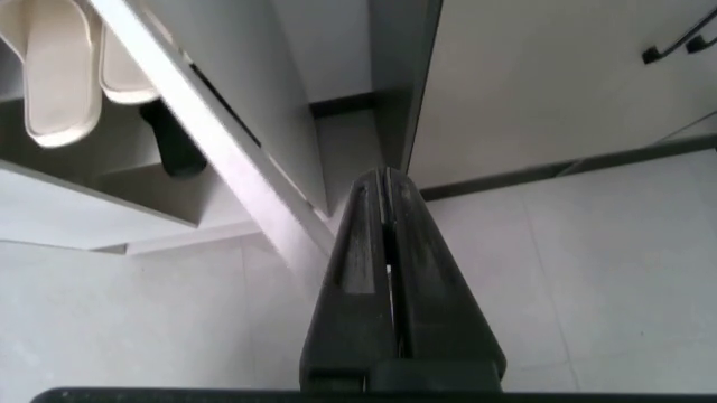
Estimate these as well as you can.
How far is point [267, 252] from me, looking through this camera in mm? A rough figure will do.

1092 mm

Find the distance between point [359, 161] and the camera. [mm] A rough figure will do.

1114 mm

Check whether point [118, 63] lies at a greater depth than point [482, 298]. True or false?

false

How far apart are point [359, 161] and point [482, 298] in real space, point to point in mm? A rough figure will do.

532 mm

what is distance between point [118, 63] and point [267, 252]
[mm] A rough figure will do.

772 mm

